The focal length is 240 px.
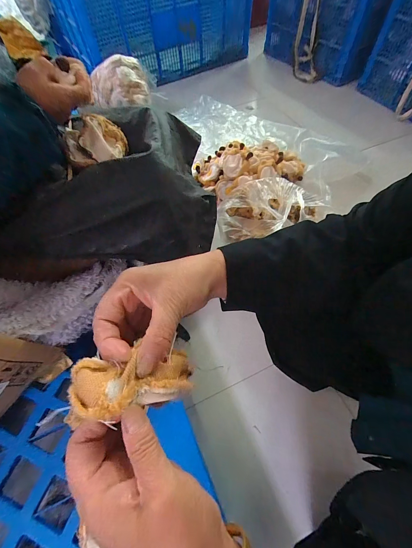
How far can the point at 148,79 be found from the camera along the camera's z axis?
111.3 centimetres

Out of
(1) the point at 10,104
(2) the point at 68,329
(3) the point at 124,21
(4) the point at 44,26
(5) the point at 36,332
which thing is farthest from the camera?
(4) the point at 44,26

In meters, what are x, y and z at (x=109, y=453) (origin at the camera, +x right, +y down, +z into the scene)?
(-0.068, 0.128, 0.174)

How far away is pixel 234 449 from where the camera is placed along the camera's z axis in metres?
0.558

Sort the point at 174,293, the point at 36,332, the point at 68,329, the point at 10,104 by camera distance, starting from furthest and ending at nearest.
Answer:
the point at 68,329 → the point at 36,332 → the point at 10,104 → the point at 174,293

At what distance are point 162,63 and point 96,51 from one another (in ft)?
1.121

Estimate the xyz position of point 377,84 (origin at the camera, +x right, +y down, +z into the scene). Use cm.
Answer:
(82.6, -91.4, 117.9)

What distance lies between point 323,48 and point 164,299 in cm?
179.6

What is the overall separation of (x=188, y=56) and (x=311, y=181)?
1093 millimetres

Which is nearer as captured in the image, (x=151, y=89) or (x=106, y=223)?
(x=106, y=223)

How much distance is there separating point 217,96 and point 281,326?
128.3cm

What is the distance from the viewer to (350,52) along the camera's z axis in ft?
4.197

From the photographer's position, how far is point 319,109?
4.276ft

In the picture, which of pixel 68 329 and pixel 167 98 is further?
pixel 167 98

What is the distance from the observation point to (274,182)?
69.4cm

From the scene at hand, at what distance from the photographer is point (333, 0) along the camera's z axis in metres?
1.156

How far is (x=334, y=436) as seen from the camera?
21.32 inches

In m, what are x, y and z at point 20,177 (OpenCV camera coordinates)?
(-0.271, -0.141, 0.357)

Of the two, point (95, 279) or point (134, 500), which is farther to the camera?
point (95, 279)

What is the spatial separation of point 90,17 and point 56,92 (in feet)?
3.716

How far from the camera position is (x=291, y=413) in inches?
22.95

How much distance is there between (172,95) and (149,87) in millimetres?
113

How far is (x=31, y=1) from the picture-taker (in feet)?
4.005
